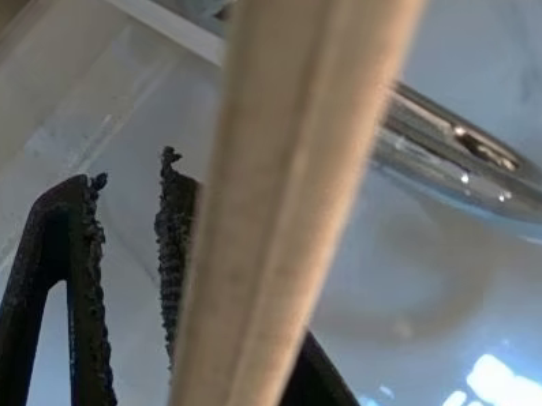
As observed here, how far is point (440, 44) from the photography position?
2.062 ft

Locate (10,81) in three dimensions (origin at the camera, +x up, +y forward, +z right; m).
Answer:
(0.083, 0.570, -0.173)

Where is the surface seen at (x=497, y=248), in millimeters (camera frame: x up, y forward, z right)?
(-29, 592, 134)

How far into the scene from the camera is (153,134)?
600mm

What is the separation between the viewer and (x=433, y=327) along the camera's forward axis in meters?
0.580

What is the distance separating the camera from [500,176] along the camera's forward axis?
0.403 m

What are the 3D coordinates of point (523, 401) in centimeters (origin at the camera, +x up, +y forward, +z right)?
(-11.8, 56.6, 14.4)

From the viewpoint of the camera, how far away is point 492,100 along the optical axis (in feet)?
2.030

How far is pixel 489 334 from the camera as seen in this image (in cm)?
57.8

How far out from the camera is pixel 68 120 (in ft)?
1.984

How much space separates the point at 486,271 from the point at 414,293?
1.78 inches

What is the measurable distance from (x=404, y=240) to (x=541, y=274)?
8.1 cm

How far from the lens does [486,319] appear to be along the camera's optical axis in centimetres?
58.1

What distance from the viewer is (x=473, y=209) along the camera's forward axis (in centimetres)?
40.5
